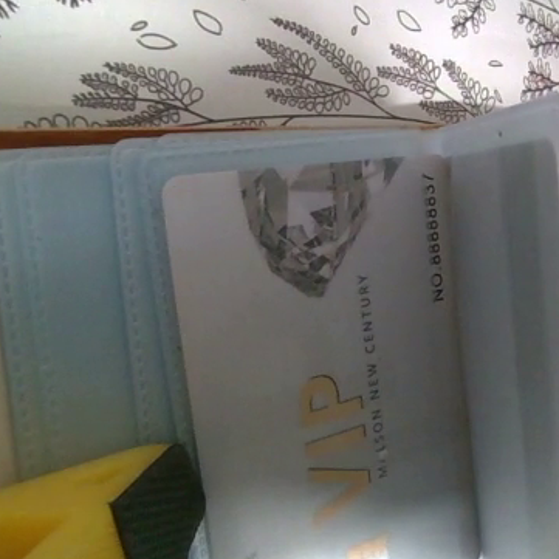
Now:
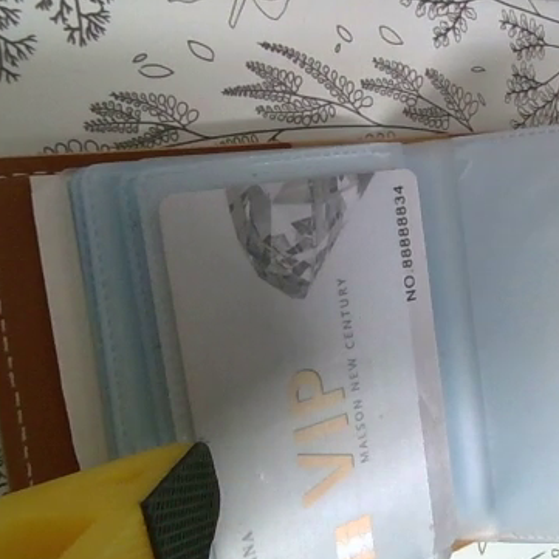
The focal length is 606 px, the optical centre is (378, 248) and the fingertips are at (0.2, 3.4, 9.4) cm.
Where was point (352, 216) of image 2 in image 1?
[376, 206]
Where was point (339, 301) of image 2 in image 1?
[360, 300]
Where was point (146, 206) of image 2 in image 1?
[147, 189]
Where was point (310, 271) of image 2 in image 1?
[329, 267]
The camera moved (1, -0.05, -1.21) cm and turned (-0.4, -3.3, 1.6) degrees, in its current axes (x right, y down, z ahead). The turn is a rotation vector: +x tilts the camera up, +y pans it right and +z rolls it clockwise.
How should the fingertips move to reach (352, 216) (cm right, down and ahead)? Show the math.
Match in image 1: (376, 206)
Lens distortion: small
Without the rotation = (376, 206) rotated by (0.4, 3.3, -1.6) degrees = (410, 201)
Shift in x = 410 - 352 = 58 px
Pixels from centre = 410 - 378 = 32 px
Depth = (focal length * move right - pixels from centre * move ahead) / shift = (606 * 1 - 32 * (-1.21)) / 58 = (606 - (-38.72)) / 58 = 644.72 / 58 = 11.1 cm
Right of the camera = (x - centre x) * depth / focal length = (352 - 378) * 11.1 / 606 = -0.5 cm
Down from the camera = (y - centre y) * depth / focal length = (216 - 248) * 11.1 / 606 = -0.6 cm
Offset = (right, down, depth) - fingertips = (-0.5, -0.6, 11.1) - (0.2, 3.4, 9.4) = (-0.7, -4.0, 1.7) cm
If I closed now, would that point be between the fingertips? no
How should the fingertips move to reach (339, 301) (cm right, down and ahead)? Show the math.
Match in image 1: (360, 300)
Lens distortion: small
Without the rotation = (360, 300) rotated by (0.4, 3.3, -1.6) degrees = (396, 296)
Shift in x = 396 - 339 = 57 px
Pixels from centre = 396 - 378 = 18 px
Depth = (focal length * move right - pixels from centre * move ahead) / shift = (606 * 1 - 18 * (-1.21)) / 57 = (606 - (-21.78)) / 57 = 627.78 / 57 = 11.0 cm
Right of the camera = (x - centre x) * depth / focal length = (339 - 378) * 11.0 / 606 = -0.7 cm
Down from the camera = (y - centre y) * depth / focal length = (301 - 248) * 11.0 / 606 = 1.0 cm
Offset = (right, down, depth) - fingertips = (-0.7, 1.0, 11.0) - (0.2, 3.4, 9.4) = (-0.9, -2.4, 1.6) cm
If I closed now, would that point be between the fingertips? no
